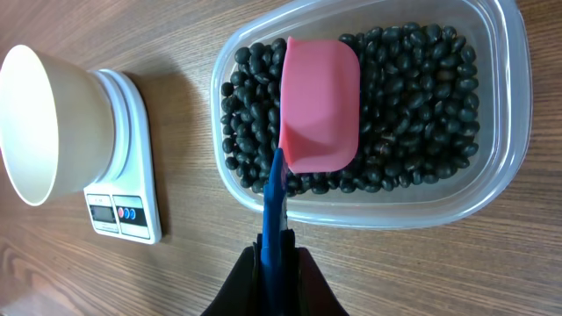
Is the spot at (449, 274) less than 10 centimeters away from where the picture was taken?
No.

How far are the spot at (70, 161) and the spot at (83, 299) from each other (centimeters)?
36.6 centimeters.

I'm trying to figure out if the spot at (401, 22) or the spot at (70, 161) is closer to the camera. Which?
The spot at (401, 22).

